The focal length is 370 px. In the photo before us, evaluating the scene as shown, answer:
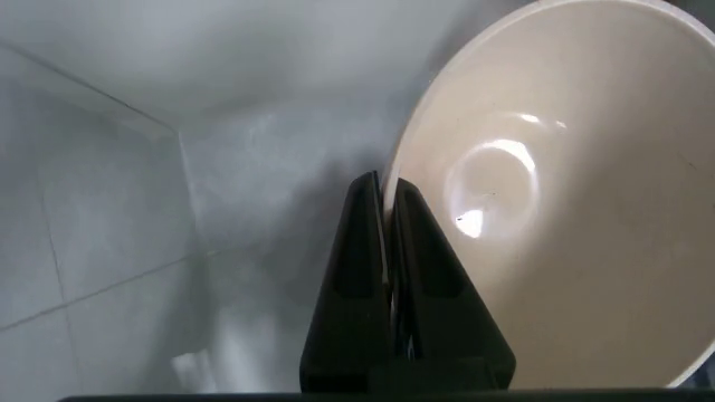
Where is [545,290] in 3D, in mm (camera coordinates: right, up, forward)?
(87, -39, 167)

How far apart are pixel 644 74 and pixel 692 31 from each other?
0.019m

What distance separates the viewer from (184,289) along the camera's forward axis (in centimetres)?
58.7

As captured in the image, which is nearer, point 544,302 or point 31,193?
point 544,302

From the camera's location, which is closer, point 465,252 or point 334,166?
point 465,252

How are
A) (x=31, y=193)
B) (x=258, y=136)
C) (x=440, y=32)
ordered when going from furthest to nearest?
(x=258, y=136) > (x=440, y=32) > (x=31, y=193)

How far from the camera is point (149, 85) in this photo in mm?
375

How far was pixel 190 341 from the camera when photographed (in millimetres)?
573

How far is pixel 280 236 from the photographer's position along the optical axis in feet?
2.363

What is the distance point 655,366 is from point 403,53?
0.422 metres

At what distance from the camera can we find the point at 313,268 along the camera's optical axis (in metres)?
0.737

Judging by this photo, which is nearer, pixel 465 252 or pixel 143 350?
pixel 465 252

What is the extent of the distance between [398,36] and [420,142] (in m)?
0.312

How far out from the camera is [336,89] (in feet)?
1.853

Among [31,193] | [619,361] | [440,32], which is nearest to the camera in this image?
[619,361]

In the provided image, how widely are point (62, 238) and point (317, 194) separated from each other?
442 mm

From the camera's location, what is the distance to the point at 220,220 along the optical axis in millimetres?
699

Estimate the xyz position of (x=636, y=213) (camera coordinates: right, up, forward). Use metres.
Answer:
(0.124, -0.003, 0.160)

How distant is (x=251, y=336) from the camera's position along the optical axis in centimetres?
73.8

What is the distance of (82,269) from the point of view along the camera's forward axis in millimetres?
346

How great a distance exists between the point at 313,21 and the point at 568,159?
25.3cm

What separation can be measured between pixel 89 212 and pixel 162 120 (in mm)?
183

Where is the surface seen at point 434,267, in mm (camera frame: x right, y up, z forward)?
(17, -14, 82)
